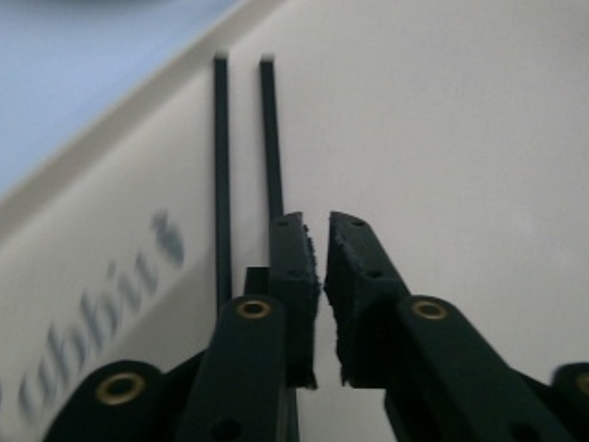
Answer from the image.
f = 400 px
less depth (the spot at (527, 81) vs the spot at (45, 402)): The spot at (45, 402)
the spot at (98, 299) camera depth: 5.3 inches
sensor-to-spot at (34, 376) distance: 4.8 inches
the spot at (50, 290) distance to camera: 5.2 inches
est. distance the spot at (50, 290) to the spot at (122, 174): 1.9 inches
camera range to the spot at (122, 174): 6.0 inches
